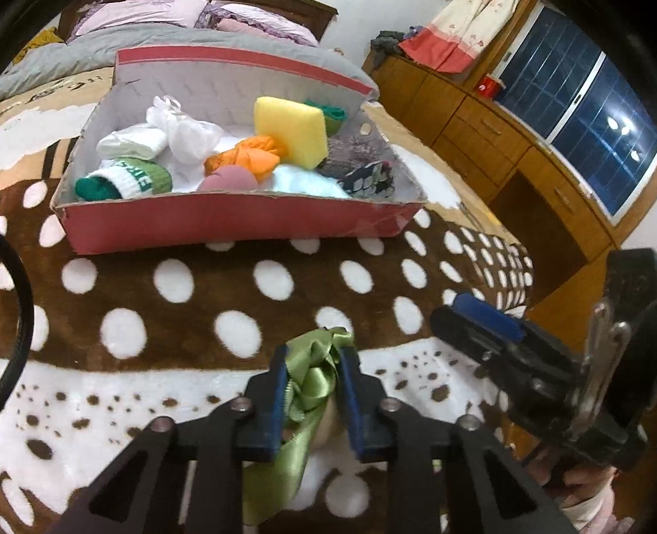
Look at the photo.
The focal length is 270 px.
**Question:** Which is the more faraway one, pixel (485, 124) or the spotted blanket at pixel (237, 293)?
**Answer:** pixel (485, 124)

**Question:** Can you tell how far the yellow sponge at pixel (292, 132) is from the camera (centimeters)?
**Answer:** 19.8

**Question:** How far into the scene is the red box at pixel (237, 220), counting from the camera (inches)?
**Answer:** 6.1

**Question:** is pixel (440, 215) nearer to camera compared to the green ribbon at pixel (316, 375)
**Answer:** Nope

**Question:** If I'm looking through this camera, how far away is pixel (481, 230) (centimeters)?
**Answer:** 43.1

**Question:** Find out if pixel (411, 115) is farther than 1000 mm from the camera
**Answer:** Yep

